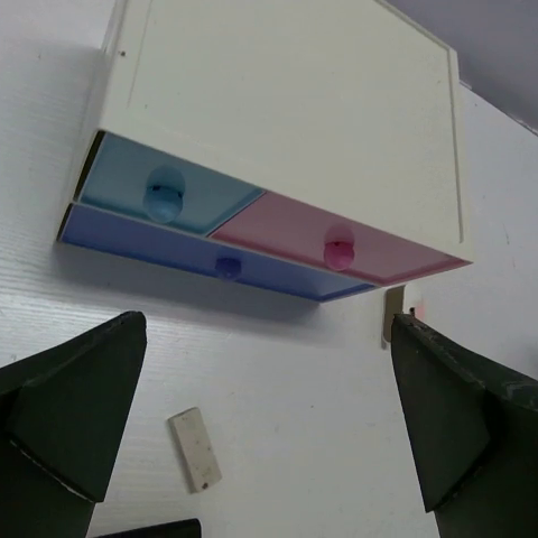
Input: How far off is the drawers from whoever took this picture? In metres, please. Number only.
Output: 0.272
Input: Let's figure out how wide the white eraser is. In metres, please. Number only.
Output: 0.023
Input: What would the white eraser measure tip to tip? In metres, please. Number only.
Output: 0.055
